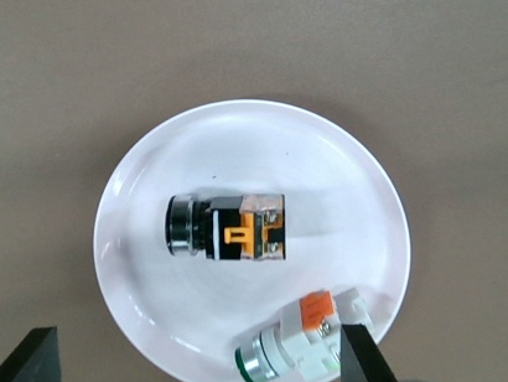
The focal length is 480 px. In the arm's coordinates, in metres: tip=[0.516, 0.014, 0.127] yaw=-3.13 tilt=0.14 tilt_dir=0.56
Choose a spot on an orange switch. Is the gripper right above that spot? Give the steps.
Orange switch: at (229, 233)
Spot straight below the gripper: (230, 236)
Gap right in the image ≈ 0.000 m
Gap up in the image ≈ 0.002 m
Image right, in the arm's axes = (cos(yaw), sin(yaw)) = (cos(-3.13), sin(-3.13)) = (-1.000, -0.012)
Image up, in the arm's axes = (-sin(yaw), cos(yaw)) = (0.012, -1.000)
Move = gap right × image right + gap up × image up = 0.000 × (-1.000, -0.012) + 0.002 × (0.012, -1.000) = (0.000, -0.002) m
Target = tip + move = (0.516, 0.014) + (0.000, -0.002) = (0.516, 0.012) m
Length of the move = √(0.000² + (-0.002)²) = 0.002 m
Lined up (within 0.02 m)? 0.002 < 0.02, so yes
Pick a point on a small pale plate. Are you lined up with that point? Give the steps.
Small pale plate: at (139, 288)
Spot straight below the gripper: (230, 236)
Gap right in the image ≈ -0.062 m
Gap up in the image ≈ -0.046 m
Image right, in the arm's axes = (cos(yaw), sin(yaw)) = (cos(-3.13), sin(-3.13)) = (-1.000, -0.012)
Image up, in the arm's axes = (-sin(yaw), cos(yaw)) = (0.012, -1.000)
Move = gap right × image right + gap up × image up = -0.062 × (-1.000, -0.012) + (-0.046) × (0.012, -1.000) = (0.061, 0.047) m
Target = tip + move = (0.516, 0.014) + (0.061, 0.047) = (0.577, 0.061) m
Length of the move = √(0.061² + 0.047²) = 0.077 m
Lined up (within 0.02 m)? 0.077 ≥ 0.02, so no
